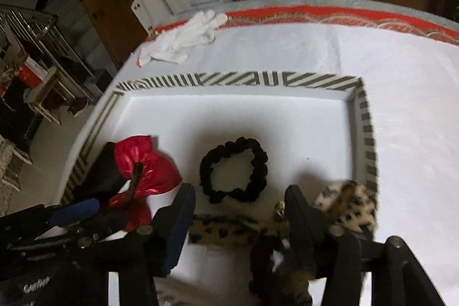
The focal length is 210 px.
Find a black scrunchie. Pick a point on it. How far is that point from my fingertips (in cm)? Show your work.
Where the fingertips would meet: at (239, 192), depth ≈ 12.9 cm
Black scrunchie: at (223, 151), depth ≈ 20.5 cm
Forward = object depth - fingertip depth = 20.5 - 12.9 = 7.6 cm
Right of the fingertips ≈ -1.5 cm
Down from the fingertips ≈ -2.0 cm
Distance = √(forward² + right² + down²) = √(7.6² + (-1.5)² + (-2.0)²) = 8.0 cm
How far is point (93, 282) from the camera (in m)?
0.048
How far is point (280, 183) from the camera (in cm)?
18.4
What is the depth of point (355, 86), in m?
0.187
